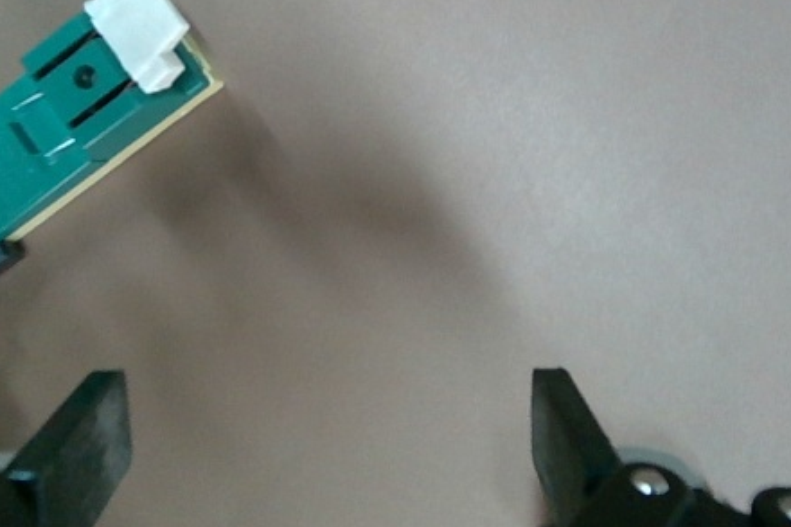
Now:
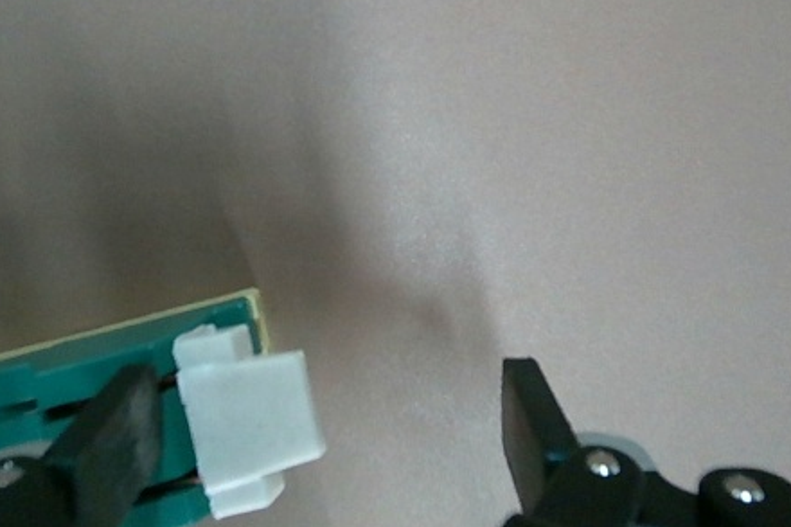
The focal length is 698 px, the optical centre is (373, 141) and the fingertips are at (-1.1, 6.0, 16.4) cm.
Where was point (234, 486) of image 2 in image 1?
[145, 67]
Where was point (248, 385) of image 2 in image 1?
[132, 7]
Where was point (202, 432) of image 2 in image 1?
[116, 44]
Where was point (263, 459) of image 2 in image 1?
[154, 44]
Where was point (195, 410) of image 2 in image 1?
[109, 36]
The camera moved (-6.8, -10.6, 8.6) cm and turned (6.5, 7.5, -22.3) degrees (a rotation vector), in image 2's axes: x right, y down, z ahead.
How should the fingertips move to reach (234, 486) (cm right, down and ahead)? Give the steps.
Match in image 1: (145, 67)
Lens distortion: small
Corrected for the turn = (145, 67) rotated by (-6.5, -7.5, 22.3) degrees = (77, 41)
Shift in y = 41 − 486 = -445 px
Pixels from centre = 41 − 141 = -100 px
Depth = (focal length × move down − pixels from centre × move ahead) / shift = (698 × (-10.6) − (-100) × 8.6) / (-445) = (-7398.8 − (-860)) / (-445) = -6538.8 / (-445) = 14.7 cm
Right of the camera = (x − centre x) × depth / focal length = (234 − 373) × 14.7 / 698 = -2.9 cm
Down from the camera = (y − centre y) × depth / focal length = (486 − 141) × 14.7 / 698 = 7.3 cm
From the fingertips = (right, down, depth) − fingertips = (-2.9, 7.3, 14.7) − (-1.1, 6.0, 16.4) = (-1.8, 1.3, -1.7) cm
Between the fingers? maybe
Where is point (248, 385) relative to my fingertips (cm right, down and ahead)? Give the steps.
Match in image 1: (132, 7)
Lens distortion: small
Corrected for the turn = (132, 7) rotated by (-6.5, -7.5, 22.3) degrees = (91, -20)
Shift in y = -20 − 385 = -405 px
Pixels from centre = -20 − 141 = -161 px
Depth = (focal length × move down − pixels from centre × move ahead) / shift = (698 × (-10.6) − (-161) × 8.6) / (-405) = (-7398.8 − (-1384.6)) / (-405) = -6014.2 / (-405) = 14.8 cm
Right of the camera = (x − centre x) × depth / focal length = (248 − 373) × 14.8 / 698 = -2.7 cm
Down from the camera = (y − centre y) × depth / focal length = (385 − 141) × 14.8 / 698 = 5.2 cm
From the fingertips = (right, down, depth) − fingertips = (-2.7, 5.2, 14.8) − (-1.1, 6.0, 16.4) = (-1.6, -0.8, -1.6) cm
Between the fingers? yes
